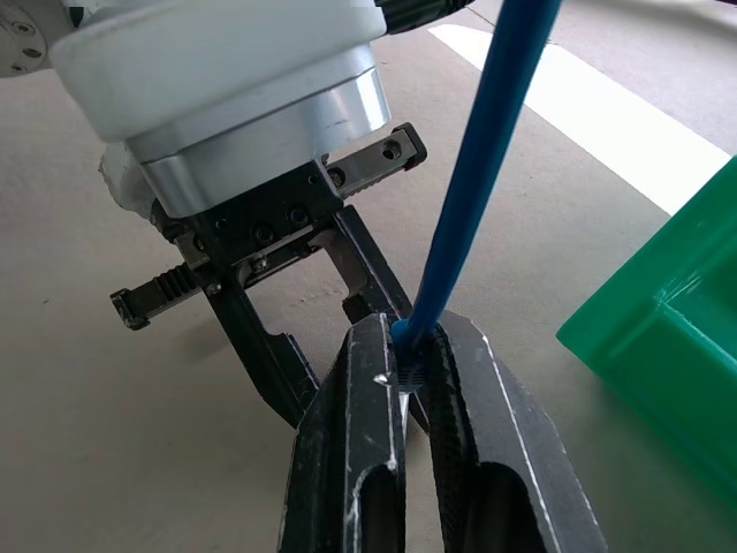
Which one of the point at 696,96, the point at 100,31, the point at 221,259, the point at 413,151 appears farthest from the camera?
the point at 696,96

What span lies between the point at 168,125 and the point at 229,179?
0.014m

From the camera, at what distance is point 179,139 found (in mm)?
74

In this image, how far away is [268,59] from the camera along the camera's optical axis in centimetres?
7.2

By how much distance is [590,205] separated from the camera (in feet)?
0.663

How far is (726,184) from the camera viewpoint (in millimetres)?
110

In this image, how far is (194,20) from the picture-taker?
0.065 meters

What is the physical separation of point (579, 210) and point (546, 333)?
0.067 meters

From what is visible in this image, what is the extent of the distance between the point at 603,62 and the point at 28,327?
317 millimetres

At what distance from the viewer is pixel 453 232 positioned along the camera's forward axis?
66 mm

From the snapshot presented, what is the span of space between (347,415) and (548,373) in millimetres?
117

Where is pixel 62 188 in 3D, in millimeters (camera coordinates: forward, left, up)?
(206, 138, 41)

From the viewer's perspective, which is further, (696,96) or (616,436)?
(696,96)

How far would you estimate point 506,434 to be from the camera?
61 mm

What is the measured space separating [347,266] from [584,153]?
0.147 m

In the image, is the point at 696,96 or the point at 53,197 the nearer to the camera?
the point at 53,197

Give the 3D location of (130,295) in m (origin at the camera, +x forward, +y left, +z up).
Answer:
(0.138, 0.071, -0.006)

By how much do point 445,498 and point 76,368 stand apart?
0.476ft

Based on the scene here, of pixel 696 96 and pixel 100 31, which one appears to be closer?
pixel 100 31

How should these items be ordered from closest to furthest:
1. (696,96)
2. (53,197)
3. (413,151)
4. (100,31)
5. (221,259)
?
1. (100,31)
2. (221,259)
3. (413,151)
4. (53,197)
5. (696,96)

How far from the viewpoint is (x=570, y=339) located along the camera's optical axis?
0.136 m

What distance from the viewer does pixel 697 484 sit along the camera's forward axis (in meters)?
0.140

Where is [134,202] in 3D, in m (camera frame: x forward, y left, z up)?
(0.126, 0.064, 0.021)
